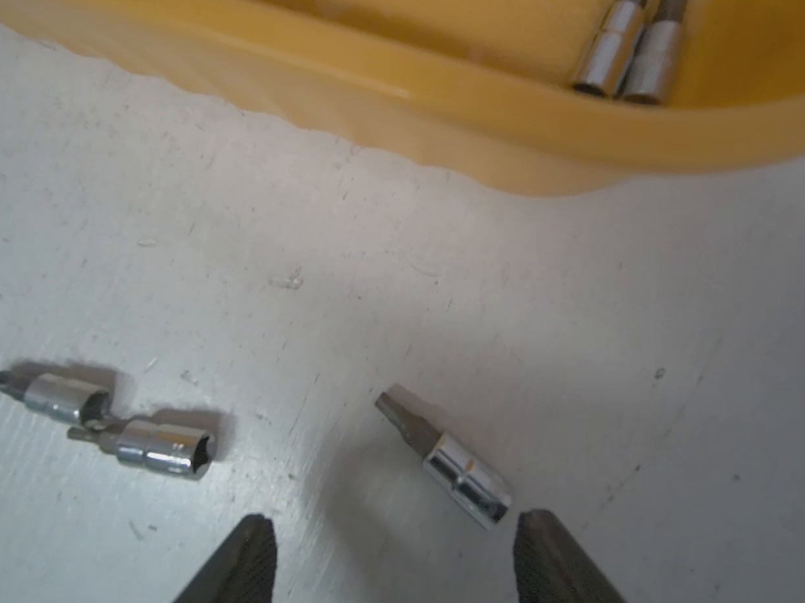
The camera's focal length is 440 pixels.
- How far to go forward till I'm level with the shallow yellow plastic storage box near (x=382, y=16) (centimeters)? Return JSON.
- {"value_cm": 7.1}
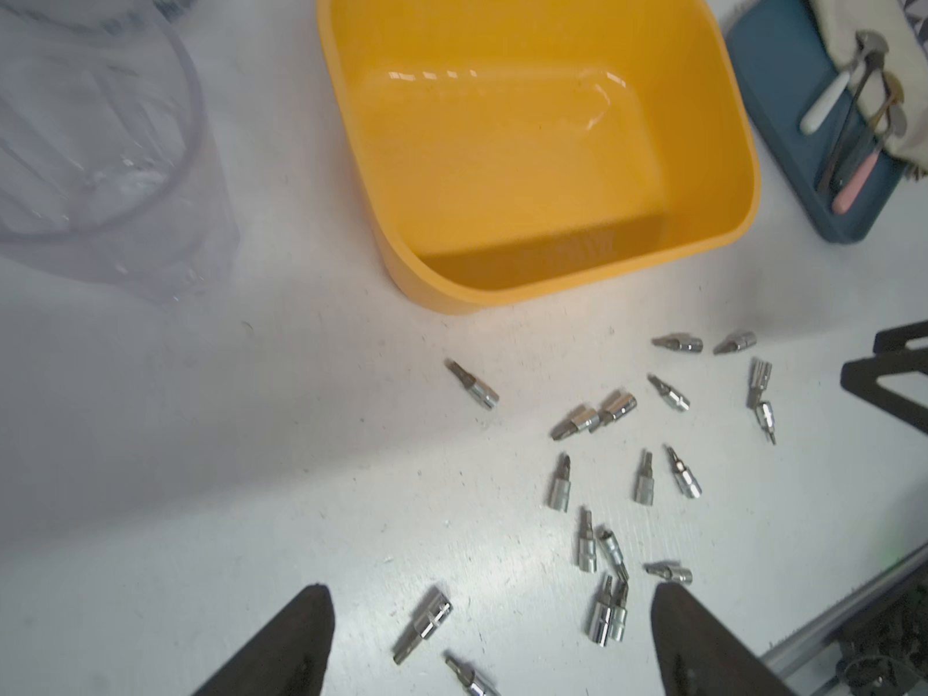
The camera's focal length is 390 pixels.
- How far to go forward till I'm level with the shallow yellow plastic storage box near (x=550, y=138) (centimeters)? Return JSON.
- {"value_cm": 26.0}
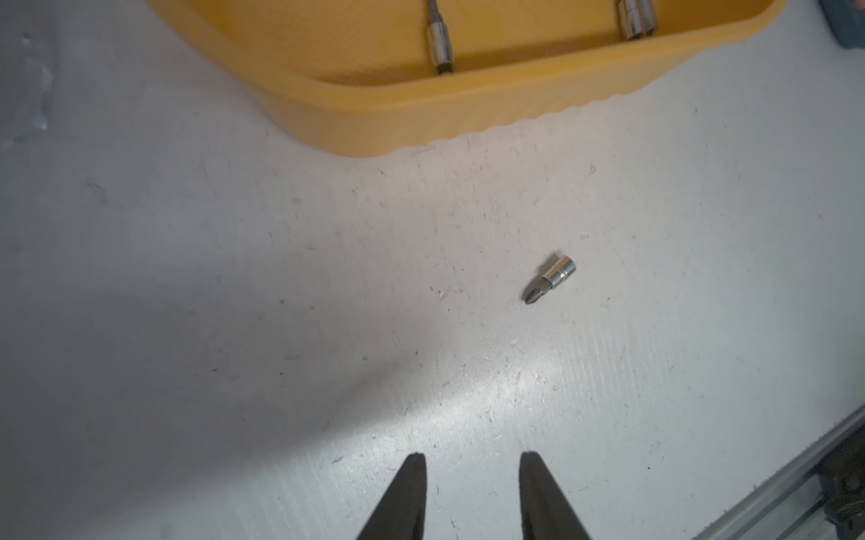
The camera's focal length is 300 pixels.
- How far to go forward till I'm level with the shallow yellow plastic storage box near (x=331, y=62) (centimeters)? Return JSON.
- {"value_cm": 9.9}
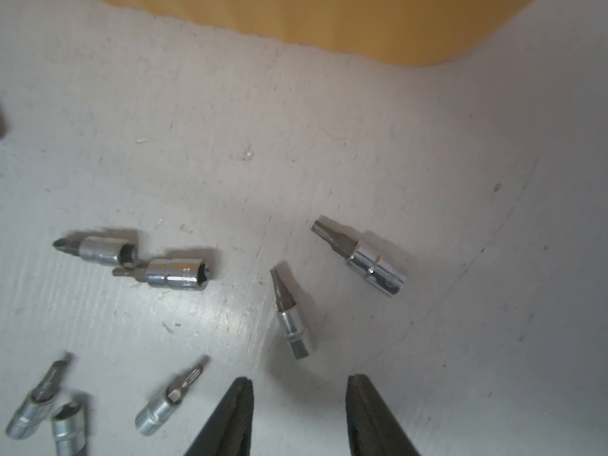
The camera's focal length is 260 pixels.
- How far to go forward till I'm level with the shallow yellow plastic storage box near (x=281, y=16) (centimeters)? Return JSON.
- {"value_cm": 4.4}
